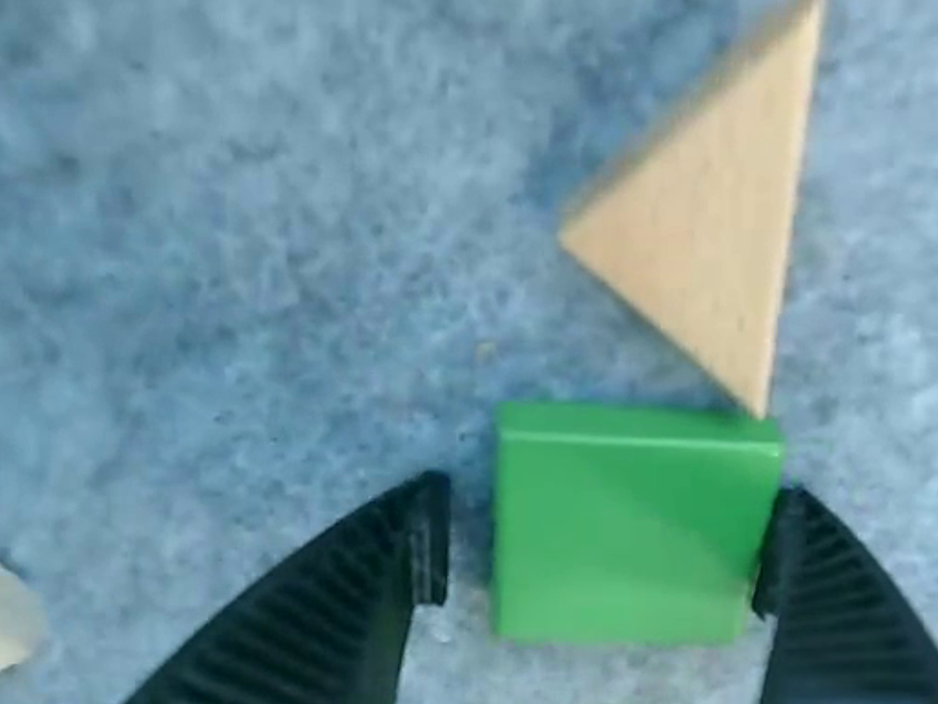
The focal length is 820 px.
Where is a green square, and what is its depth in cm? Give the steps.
Pixel: (632, 522)
Opposite edges: (496, 520), (767, 527)
Apparent span = sqrt((767 - 496)^2 + (527 - 520)^2) = 271 px
True span ≈ 3.4 cm
Depth = focal length * true span / apparent span = 820 * 3.4 / 271 = 10.3 cm
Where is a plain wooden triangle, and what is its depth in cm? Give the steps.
Pixel: (714, 225)
Opposite edges: (602, 174), (795, 202)
Apparent span = sqrt((795 - 602)^2 + (202 - 174)^2) = 195 px
True span ≈ 1.8 cm
Depth = focal length * true span / apparent span = 820 * 1.8 / 195 = 7.6 cm
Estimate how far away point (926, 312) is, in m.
0.09
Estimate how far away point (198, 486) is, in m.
0.11
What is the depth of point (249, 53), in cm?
8.3
